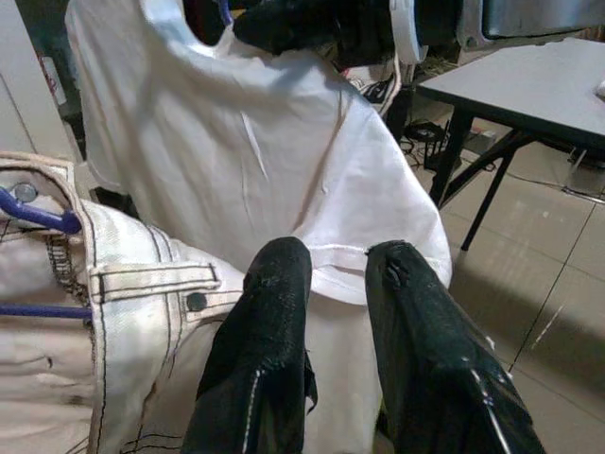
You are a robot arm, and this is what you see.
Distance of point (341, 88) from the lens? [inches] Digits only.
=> 9.6
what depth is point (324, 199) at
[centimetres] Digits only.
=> 26.9
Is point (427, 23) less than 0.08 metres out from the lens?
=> no
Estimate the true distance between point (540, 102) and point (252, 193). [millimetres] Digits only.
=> 465
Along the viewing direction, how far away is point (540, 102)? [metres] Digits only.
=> 0.549
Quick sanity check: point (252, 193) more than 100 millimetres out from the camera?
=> yes
